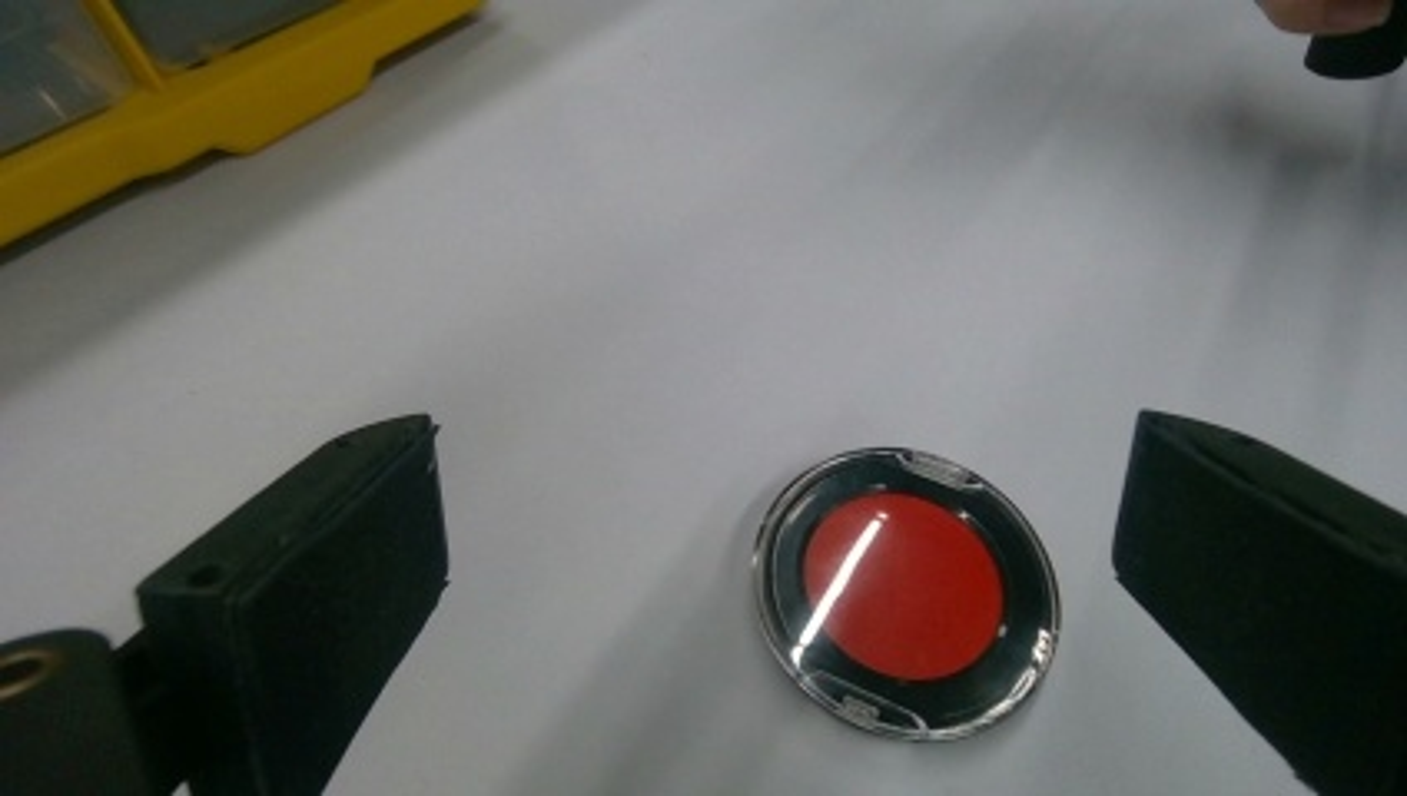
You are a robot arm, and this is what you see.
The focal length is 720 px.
In the real world, how wide is the round red-centred disc seen at column 900, row 575?
(a) 1.6 in (b) 2.8 in (c) 0.5 in (d) 0.9 in
(a) 1.6 in
At what distance from the camera does the round red-centred disc seen at column 900, row 575 appear?
(a) 9.3 in (b) 3.6 in (c) 15.1 in (d) 5.8 in
(d) 5.8 in
